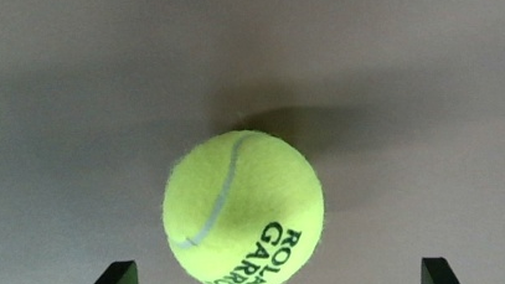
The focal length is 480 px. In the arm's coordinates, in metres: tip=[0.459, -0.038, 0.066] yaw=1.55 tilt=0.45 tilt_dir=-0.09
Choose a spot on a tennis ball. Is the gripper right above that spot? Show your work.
Tennis ball: pixel (243, 195)
Spot straight below the gripper: (282, 235)
Offset right in the picture ≈ -0.014 m
Offset up in the picture ≈ 0.014 m
Picture right, in the arm's axes = (cos(yaw), sin(yaw)) = (cos(1.55), sin(1.55)) = (0.021, 1.000)
Picture up, in the arm's axes = (-sin(yaw), cos(yaw)) = (-1.000, 0.021)
Move = offset right * picture right + offset up * picture up = -0.014 * (0.021, 1.000) + 0.014 * (-1.000, 0.021) = (-0.014, -0.014) m
Target = tip + move = (0.459, -0.038) + (-0.014, -0.014) = (0.445, -0.052) m
Distance to move = sqrt((-0.014)^2 + (-0.014)^2) = 0.01980 m
Lined up (within 0.02 m)? 0.01980 < 0.02, so yes
